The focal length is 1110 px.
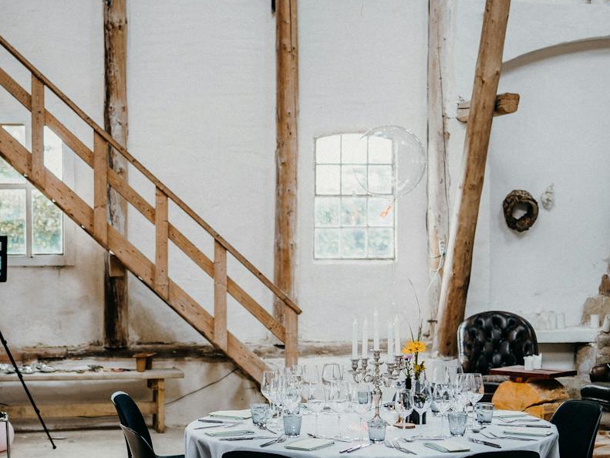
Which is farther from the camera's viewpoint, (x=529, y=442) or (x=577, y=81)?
(x=577, y=81)

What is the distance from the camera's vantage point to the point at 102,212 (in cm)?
922

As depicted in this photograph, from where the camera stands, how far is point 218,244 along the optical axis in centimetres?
920

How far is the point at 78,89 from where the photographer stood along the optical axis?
10.1 metres

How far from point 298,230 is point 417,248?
1.18 m

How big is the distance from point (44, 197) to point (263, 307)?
218cm

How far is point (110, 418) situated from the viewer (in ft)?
32.4

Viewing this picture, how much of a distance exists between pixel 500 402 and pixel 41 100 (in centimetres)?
453

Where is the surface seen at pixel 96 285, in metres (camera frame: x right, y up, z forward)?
(-1.90, -0.51, 10.04)

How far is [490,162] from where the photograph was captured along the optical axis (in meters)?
10.8

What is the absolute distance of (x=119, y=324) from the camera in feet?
32.8

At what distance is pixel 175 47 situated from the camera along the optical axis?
1028 cm

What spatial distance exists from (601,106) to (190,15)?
4.11m

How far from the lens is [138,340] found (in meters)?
10.1

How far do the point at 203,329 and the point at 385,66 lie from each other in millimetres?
3145

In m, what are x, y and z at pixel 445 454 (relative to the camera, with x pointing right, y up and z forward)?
(0.58, -0.93, 4.58)

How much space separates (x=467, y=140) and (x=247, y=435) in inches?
185

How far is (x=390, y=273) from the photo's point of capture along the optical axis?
10.6 metres

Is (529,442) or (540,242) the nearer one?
(529,442)

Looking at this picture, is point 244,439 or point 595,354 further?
point 595,354

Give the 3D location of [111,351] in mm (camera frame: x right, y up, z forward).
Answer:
(-1756, -1105, 10001)
